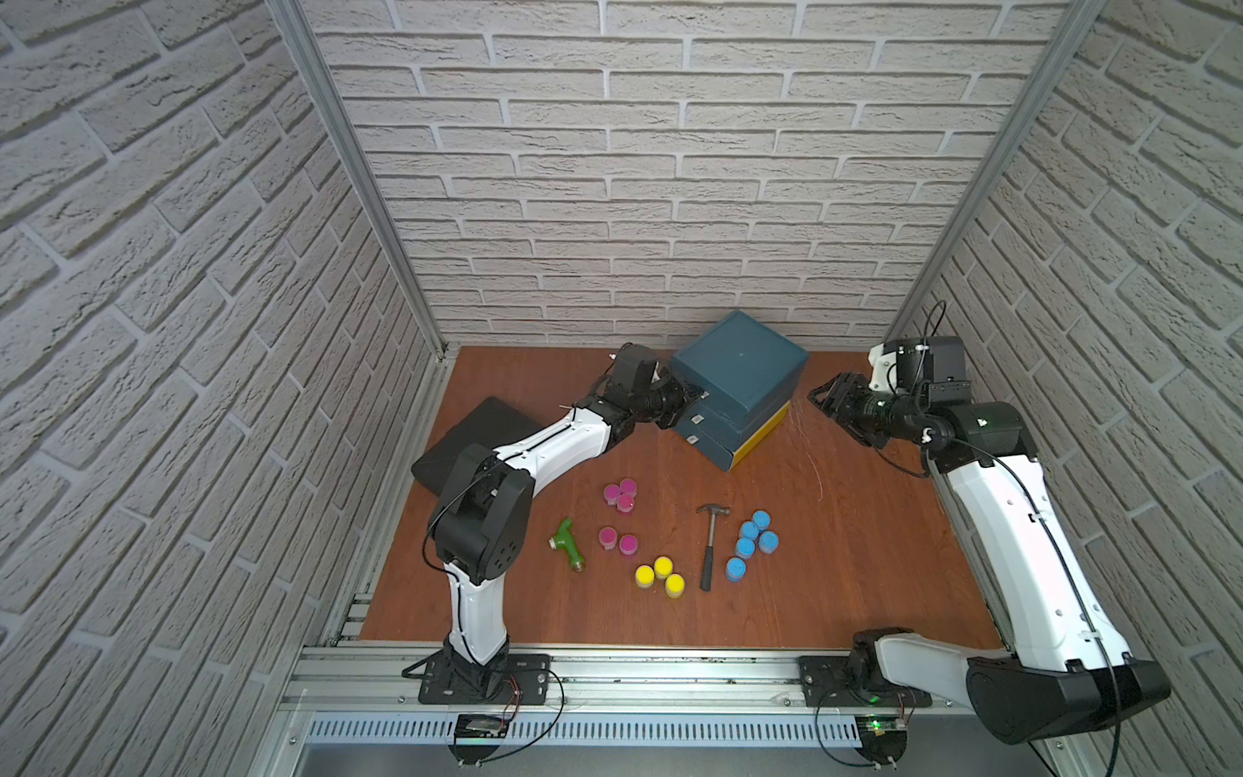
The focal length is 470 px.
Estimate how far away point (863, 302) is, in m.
1.159
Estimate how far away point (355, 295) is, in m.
0.910
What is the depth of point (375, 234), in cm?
97.6
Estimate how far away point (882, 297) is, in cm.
114.7
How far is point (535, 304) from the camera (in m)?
1.166
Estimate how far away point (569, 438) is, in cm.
60.9
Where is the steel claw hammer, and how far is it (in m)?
(713, 509), 0.934 m
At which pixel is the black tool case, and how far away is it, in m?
(465, 431), 1.013 m
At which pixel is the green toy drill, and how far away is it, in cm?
(564, 540), 88.8 cm
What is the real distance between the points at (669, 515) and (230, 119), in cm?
91.3
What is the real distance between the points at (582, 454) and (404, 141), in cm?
69.7
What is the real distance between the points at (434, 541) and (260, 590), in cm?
37.8
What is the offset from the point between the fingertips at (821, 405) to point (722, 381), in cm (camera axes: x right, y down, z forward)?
-12.9, -4.1, 13.7
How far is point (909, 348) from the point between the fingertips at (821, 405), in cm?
20.7
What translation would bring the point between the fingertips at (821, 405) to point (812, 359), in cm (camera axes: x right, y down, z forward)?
5.8, -8.5, 19.5
